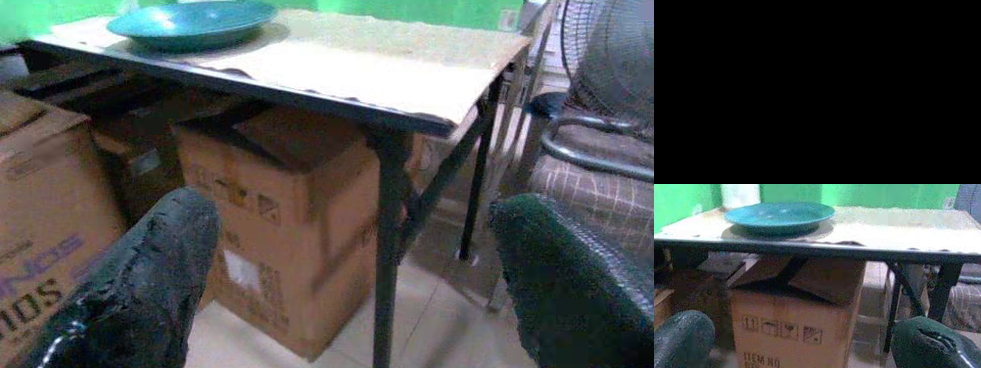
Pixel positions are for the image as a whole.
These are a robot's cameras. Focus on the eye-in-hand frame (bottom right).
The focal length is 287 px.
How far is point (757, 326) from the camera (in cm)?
79.7
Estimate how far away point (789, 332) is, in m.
0.766
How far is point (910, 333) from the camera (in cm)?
9.0
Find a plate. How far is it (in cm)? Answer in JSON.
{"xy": [779, 215], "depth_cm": 68.0}
